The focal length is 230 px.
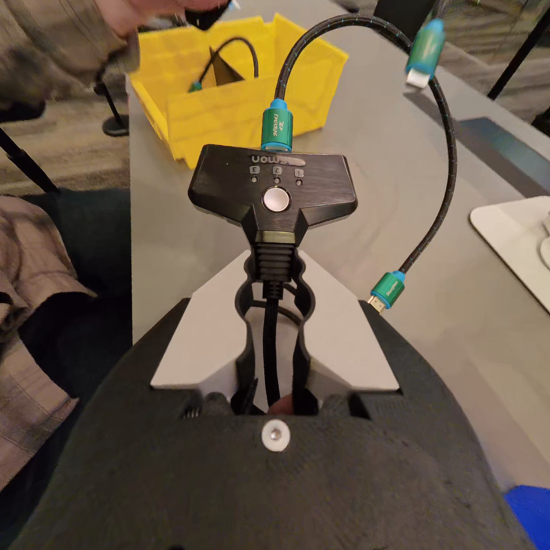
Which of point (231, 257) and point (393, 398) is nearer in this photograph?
point (393, 398)

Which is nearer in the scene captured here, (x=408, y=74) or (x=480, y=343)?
(x=408, y=74)

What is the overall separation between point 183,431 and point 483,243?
0.41m

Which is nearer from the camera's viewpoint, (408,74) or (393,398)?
(393,398)

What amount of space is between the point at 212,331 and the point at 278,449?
0.135 ft

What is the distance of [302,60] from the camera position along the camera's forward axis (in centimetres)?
41.9

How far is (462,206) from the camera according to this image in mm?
348

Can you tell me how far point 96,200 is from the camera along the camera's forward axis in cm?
35.8

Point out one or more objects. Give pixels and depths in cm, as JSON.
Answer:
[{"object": "yellow bin", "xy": [224, 97], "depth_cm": 30.4}, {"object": "grey table", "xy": [454, 356], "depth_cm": 23.7}, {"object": "black HDMI switch", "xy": [273, 183], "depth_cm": 13.3}]

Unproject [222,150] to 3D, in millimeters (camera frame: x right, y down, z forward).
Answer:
(-31, -73, 136)

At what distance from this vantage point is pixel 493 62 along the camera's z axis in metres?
2.40

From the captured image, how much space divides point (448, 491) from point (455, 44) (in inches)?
165.84

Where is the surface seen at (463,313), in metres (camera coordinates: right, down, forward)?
(0.210, 0.044, 0.261)

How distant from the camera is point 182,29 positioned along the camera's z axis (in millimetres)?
385

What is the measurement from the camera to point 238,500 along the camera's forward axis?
0.134ft

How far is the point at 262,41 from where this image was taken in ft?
1.46

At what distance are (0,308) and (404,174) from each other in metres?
0.52

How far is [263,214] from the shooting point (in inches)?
5.12
